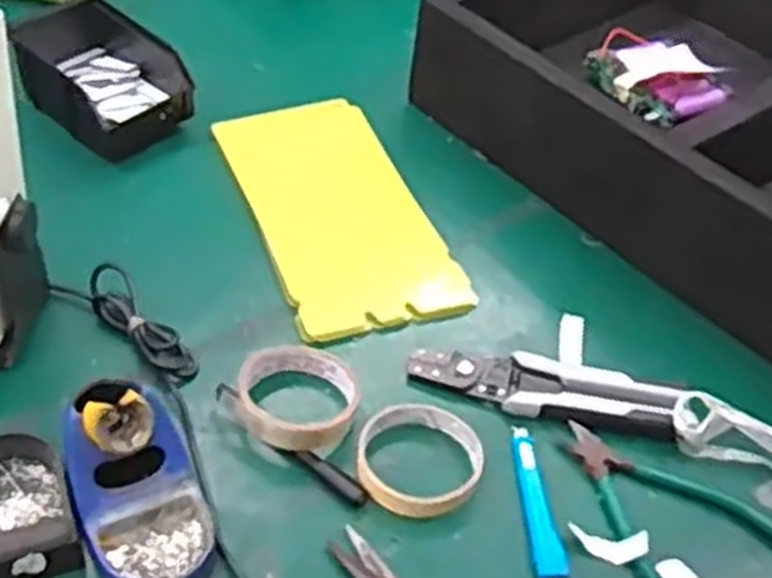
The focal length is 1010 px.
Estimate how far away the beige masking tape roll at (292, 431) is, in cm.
71.9
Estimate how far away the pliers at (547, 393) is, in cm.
72.7
